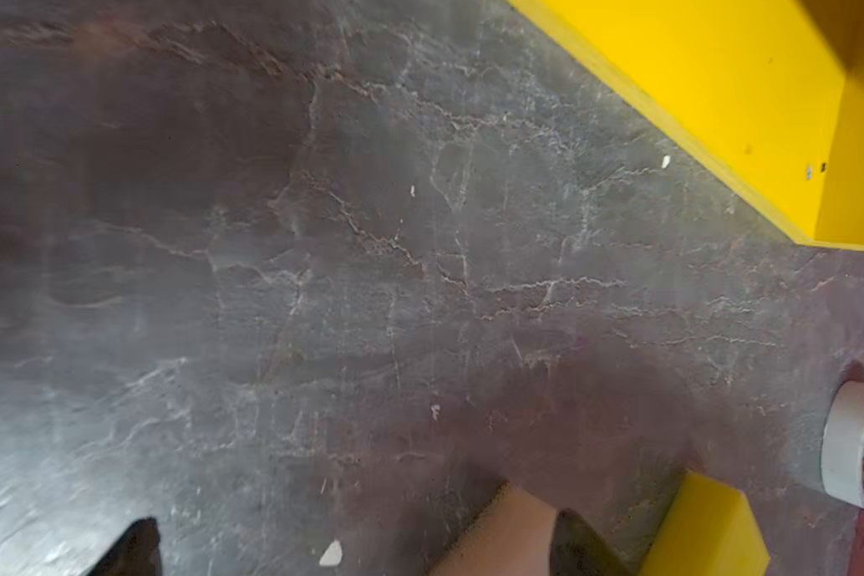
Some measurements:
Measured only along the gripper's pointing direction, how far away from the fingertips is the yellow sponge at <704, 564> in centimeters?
12.6
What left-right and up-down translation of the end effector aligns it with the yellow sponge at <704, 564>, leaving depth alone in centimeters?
right 18.5; down 19.3
